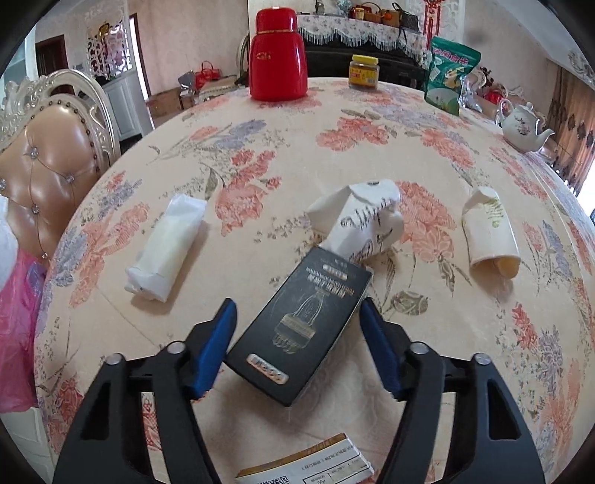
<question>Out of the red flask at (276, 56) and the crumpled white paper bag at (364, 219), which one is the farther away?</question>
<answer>The red flask.</answer>
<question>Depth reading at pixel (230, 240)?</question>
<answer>Approx. 191 millimetres.</answer>
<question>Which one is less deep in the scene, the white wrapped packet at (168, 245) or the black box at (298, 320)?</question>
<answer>The black box.</answer>
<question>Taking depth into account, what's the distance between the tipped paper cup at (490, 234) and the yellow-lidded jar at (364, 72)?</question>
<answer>Approx. 584 millimetres.</answer>
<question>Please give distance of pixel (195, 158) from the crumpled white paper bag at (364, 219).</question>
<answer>Approx. 259 millimetres.</answer>
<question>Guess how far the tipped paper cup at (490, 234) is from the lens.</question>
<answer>Approx. 152 millimetres.</answer>
